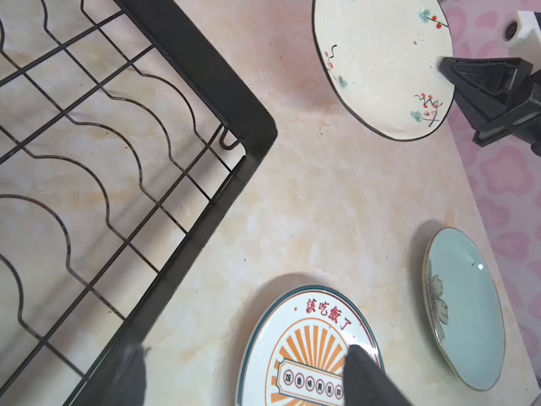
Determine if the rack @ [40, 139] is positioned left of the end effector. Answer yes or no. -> yes
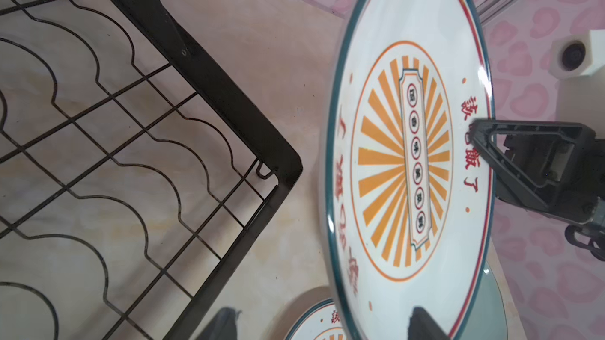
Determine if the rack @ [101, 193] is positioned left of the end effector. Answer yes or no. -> yes
